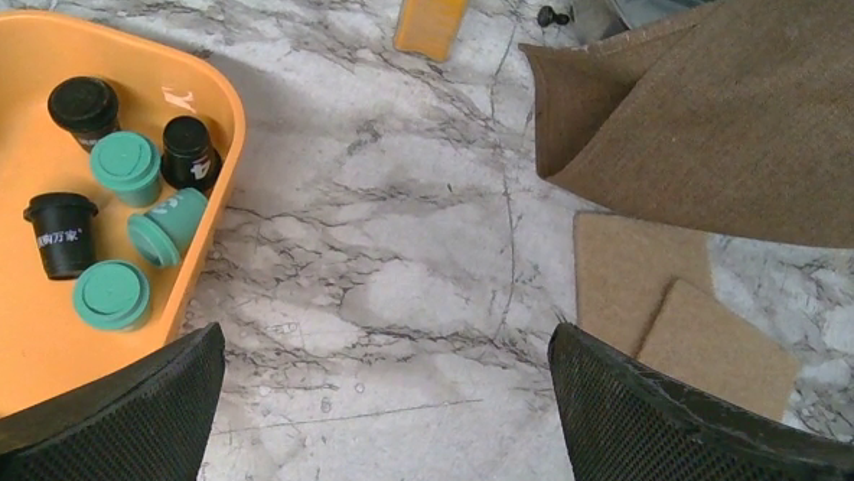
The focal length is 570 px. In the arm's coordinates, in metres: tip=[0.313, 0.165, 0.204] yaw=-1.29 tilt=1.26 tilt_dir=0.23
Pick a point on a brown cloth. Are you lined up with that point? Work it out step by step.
Brown cloth: pixel (704, 119)
Spot straight below the gripper: (332, 429)
Error right in the image ≈ 0.216 m
Error up in the image ≈ 0.179 m
Image right, in the arm's axes = (cos(yaw), sin(yaw)) = (cos(-1.29), sin(-1.29)) = (0.277, -0.961)
Image up, in the arm's axes = (-sin(yaw), cos(yaw)) = (0.961, 0.277)
Move = error right · image right + error up · image up = 0.216 · (0.277, -0.961) + 0.179 · (0.961, 0.277) = (0.232, -0.158) m
New position = tip + move = (0.313, 0.165) + (0.232, -0.158) = (0.545, 0.007) m
Distance to move = √(0.232² + (-0.158)²) = 0.281 m
Lined up (within 0.02 m)? 0.281 ≥ 0.02, so no
